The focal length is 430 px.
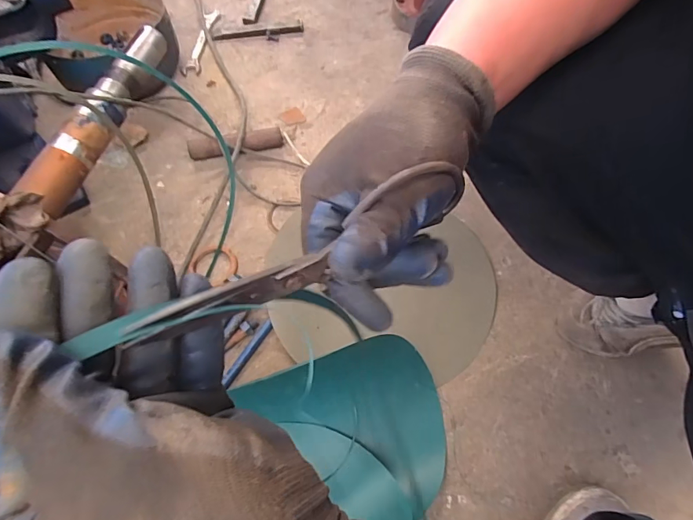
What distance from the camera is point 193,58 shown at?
3.208ft

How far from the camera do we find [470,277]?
72.8cm

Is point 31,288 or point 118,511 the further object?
point 31,288

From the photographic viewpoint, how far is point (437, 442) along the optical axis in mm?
597

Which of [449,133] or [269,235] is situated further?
[269,235]

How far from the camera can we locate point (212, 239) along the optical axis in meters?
0.771

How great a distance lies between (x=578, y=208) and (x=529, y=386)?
0.331 meters

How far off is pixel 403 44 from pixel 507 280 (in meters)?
0.606

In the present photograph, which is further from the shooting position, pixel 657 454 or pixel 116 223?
pixel 116 223

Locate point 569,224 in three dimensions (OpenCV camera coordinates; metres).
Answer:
(0.236, -0.036, 0.447)

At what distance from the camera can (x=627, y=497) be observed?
562 millimetres

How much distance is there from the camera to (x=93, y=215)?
0.797 m

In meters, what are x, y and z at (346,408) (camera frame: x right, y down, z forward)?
(0.000, 0.222, 0.621)

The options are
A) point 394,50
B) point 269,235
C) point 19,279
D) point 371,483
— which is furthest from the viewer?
point 394,50

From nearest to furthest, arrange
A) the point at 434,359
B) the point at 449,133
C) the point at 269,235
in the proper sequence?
1. the point at 449,133
2. the point at 434,359
3. the point at 269,235

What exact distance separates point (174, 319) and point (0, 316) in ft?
0.188

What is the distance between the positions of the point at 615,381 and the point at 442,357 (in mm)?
266

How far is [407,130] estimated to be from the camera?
0.752 ft

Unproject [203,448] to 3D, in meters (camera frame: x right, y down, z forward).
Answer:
(-0.046, 0.061, 0.136)

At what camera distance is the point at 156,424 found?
0.446 ft

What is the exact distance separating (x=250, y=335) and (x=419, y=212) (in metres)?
0.514

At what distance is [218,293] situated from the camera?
0.192m

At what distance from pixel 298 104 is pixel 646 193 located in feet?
2.340
